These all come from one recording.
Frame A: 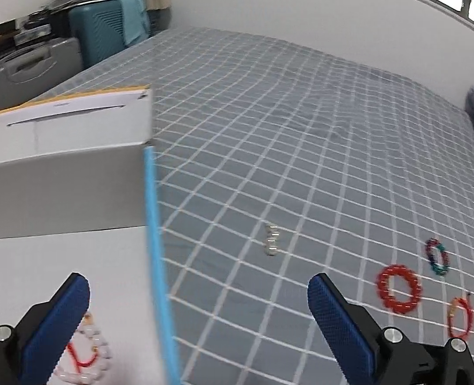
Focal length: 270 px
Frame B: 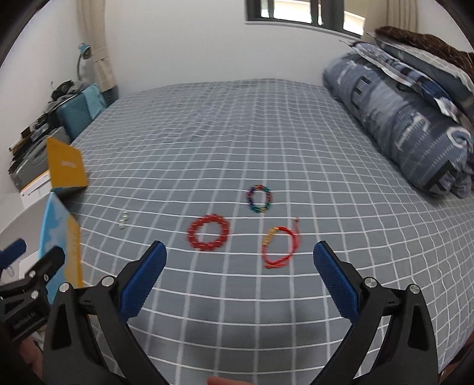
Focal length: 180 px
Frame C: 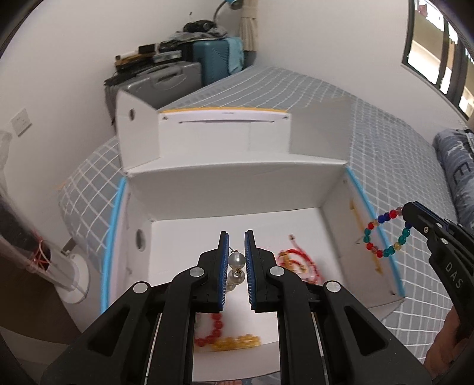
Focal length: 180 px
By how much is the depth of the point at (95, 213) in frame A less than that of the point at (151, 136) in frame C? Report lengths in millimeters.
59

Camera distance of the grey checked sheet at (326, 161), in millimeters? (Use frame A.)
495

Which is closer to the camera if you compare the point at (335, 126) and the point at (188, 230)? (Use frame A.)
point at (188, 230)

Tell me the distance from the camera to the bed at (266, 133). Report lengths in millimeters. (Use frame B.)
578

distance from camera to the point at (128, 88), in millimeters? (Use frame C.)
504

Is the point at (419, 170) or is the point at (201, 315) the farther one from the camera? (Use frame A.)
point at (419, 170)

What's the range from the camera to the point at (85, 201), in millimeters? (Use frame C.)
307

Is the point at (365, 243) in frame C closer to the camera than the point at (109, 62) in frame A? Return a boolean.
true

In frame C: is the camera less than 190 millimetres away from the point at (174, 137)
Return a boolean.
false

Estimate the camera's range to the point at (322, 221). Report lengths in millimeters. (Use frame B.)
310

